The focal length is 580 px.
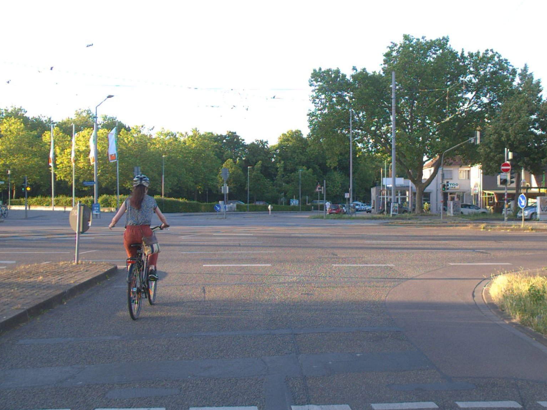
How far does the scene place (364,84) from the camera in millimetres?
54636

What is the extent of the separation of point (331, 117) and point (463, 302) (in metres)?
46.1

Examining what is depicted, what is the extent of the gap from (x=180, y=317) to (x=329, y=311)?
2036mm

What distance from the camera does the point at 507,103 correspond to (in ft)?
158

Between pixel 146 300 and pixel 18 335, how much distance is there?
1674mm

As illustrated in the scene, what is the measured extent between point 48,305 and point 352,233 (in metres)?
16.3

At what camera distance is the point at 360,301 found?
29.6 feet

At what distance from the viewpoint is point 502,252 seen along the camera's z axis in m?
16.3

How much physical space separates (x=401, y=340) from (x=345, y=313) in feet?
5.01

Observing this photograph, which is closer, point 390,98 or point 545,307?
point 545,307

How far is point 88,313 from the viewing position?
780cm

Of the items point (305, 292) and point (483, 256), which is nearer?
point (305, 292)

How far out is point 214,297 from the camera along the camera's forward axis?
29.7 feet

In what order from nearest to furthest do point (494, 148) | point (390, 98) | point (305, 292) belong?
point (305, 292) < point (494, 148) < point (390, 98)

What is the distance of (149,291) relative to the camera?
8.07m

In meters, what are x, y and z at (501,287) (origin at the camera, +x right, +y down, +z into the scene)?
(3.88, 1.33, 9.65)

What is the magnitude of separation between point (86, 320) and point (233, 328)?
1.96 meters

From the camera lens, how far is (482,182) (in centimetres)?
7618

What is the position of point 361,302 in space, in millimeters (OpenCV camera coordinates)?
(1339, 1422, 8757)

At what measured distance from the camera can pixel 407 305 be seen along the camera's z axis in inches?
336

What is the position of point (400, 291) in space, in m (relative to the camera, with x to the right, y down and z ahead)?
(2.20, 1.42, 9.87)

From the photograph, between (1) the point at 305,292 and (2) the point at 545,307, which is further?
(1) the point at 305,292

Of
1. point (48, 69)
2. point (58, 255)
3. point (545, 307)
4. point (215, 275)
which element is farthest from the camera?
point (48, 69)
